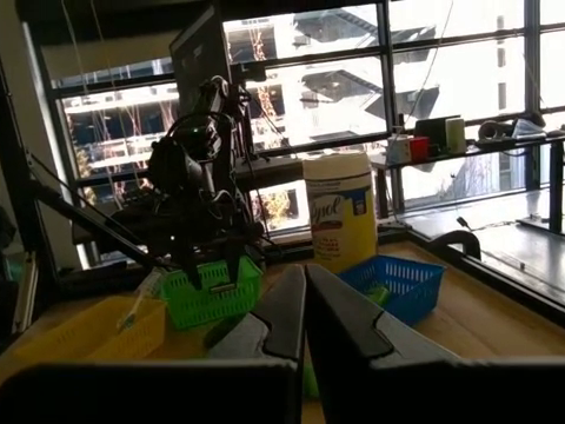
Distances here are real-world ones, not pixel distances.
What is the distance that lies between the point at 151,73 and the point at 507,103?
3256 mm

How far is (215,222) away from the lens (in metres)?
0.57

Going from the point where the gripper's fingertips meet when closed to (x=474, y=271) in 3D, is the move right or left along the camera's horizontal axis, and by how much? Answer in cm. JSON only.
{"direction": "right", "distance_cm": 28.7}

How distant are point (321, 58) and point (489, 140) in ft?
5.28

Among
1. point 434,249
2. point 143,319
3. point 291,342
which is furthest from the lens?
point 434,249

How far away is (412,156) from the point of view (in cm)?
234.1

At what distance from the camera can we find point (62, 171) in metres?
3.12

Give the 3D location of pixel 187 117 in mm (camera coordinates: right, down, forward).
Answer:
(-172, -172, 687)

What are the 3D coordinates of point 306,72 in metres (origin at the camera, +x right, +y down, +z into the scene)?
(0.211, -1.240, 3.400)

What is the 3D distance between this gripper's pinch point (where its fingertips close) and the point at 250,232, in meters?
0.50

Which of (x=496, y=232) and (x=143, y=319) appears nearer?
(x=143, y=319)

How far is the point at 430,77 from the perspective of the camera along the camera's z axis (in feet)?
11.55

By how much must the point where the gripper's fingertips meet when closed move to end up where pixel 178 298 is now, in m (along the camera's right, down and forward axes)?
(-0.157, 0.105, 0.432)

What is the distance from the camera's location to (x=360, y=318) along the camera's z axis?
0.07m

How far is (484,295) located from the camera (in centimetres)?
53.0

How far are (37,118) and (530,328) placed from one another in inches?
134.38

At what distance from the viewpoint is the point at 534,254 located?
2.58 m

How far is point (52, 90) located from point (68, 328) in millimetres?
3241

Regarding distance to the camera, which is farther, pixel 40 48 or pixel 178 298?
pixel 40 48

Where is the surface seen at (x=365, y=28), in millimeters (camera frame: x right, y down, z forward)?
(729, -1614, 3376)

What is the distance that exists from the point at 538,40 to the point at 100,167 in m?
4.11

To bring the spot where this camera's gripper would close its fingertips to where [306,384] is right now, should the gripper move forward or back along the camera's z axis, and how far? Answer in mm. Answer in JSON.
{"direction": "forward", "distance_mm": 270}

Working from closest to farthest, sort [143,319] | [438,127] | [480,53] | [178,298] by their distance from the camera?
1. [143,319]
2. [178,298]
3. [438,127]
4. [480,53]

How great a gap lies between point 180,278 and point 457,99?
3663 mm

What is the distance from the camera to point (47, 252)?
0.70 m

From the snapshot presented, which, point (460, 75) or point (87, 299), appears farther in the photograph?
point (460, 75)

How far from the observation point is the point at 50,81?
119.33 inches
